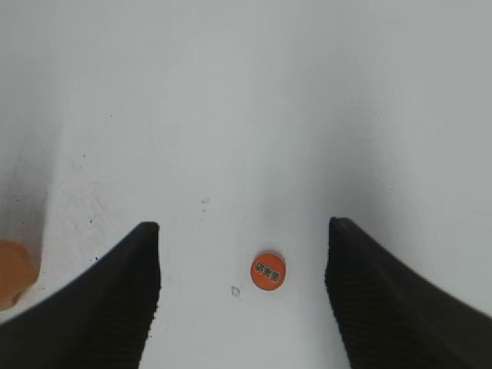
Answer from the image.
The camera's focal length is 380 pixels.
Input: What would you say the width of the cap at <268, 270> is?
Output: 1.1 in
